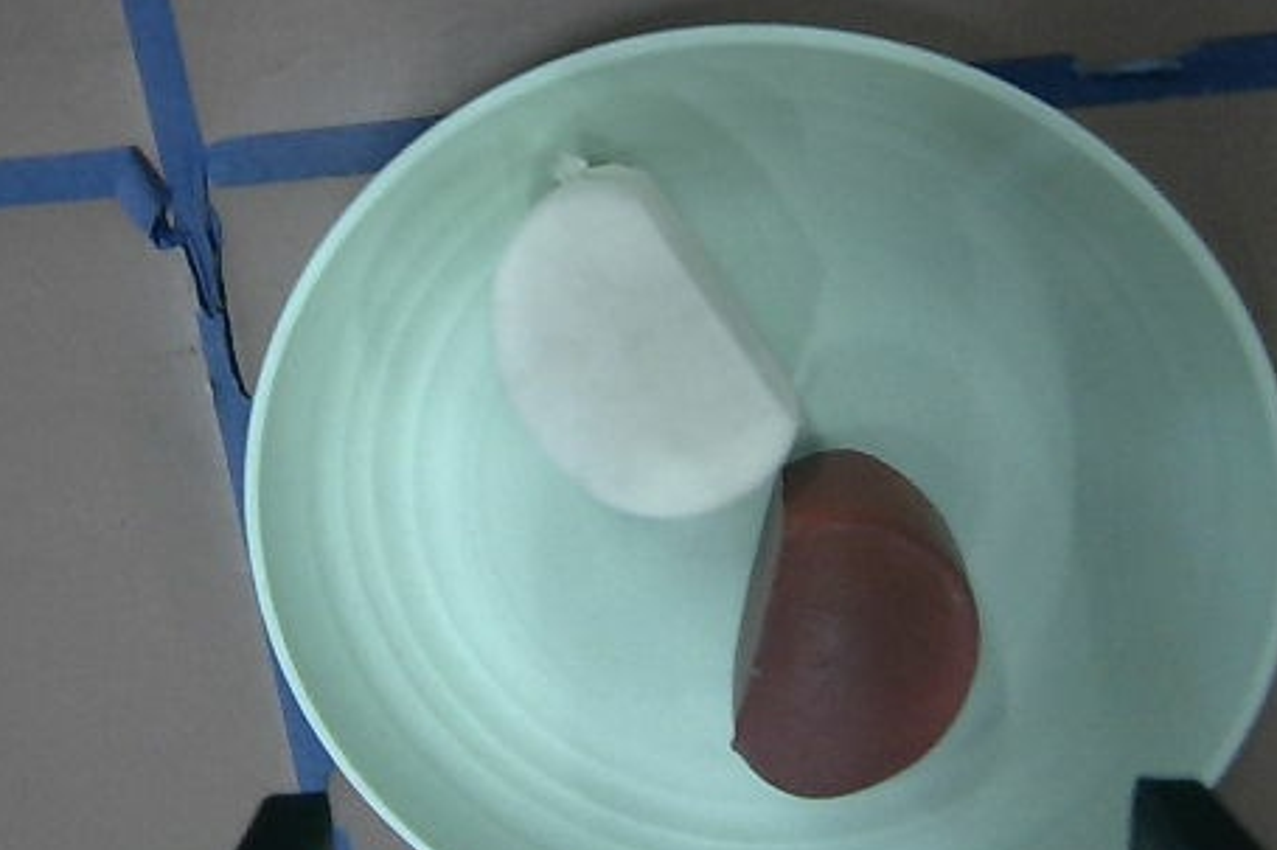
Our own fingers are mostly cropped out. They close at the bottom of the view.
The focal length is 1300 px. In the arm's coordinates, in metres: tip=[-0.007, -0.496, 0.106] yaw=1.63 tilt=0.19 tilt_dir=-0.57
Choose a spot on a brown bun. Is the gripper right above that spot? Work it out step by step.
Brown bun: at (857, 621)
Going straight down, the gripper lands at: (745, 494)
Error right in the image ≈ 0.020 m
Error up in the image ≈ -0.010 m
Image right, in the arm's axes = (cos(yaw), sin(yaw)) = (cos(1.63), sin(1.63)) = (-0.059, 0.998)
Image up, in the arm's axes = (-sin(yaw), cos(yaw)) = (-0.998, -0.059)
Move = error right * image right + error up * image up = 0.020 * (-0.059, 0.998) + (-0.010) * (-0.998, -0.059) = (0.009, 0.021) m
Goal = tip + move = (-0.007, -0.496) + (0.009, 0.021) = (0.002, -0.475) m
Length of the move = sqrt(0.009^2 + 0.021^2) = 0.023 m
Lined up (within 0.02 m)? 0.023 >= 0.02, so no
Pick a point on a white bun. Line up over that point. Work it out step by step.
White bun: at (635, 374)
Going straight down, the gripper lands at: (745, 494)
Error right in the image ≈ -0.020 m
Error up in the image ≈ 0.032 m
Image right, in the arm's axes = (cos(yaw), sin(yaw)) = (cos(1.63), sin(1.63)) = (-0.059, 0.998)
Image up, in the arm's axes = (-sin(yaw), cos(yaw)) = (-0.998, -0.059)
Move = error right * image right + error up * image up = -0.020 * (-0.059, 0.998) + 0.032 * (-0.998, -0.059) = (-0.031, -0.022) m
Goal = tip + move = (-0.007, -0.496) + (-0.031, -0.022) = (-0.038, -0.518) m
Length of the move = sqrt((-0.031)^2 + (-0.022)^2) = 0.038 m
Lined up before the move (within 0.02 m)? 0.038 >= 0.02, so no
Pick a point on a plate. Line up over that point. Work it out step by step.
Plate: at (1065, 380)
Going straight down, the gripper lands at: (745, 494)
Error right in the image ≈ 0.061 m
Error up in the image ≈ 0.025 m
Image right, in the arm's axes = (cos(yaw), sin(yaw)) = (cos(1.63), sin(1.63)) = (-0.059, 0.998)
Image up, in the arm's axes = (-sin(yaw), cos(yaw)) = (-0.998, -0.059)
Move = error right * image right + error up * image up = 0.061 * (-0.059, 0.998) + 0.025 * (-0.998, -0.059) = (-0.029, 0.059) m
Goal = tip + move = (-0.007, -0.496) + (-0.029, 0.059) = (-0.036, -0.437) m
Length of the move = sqrt((-0.029)^2 + 0.059^2) = 0.066 m
Lined up before the move (within 0.02 m)? 0.066 >= 0.02, so no
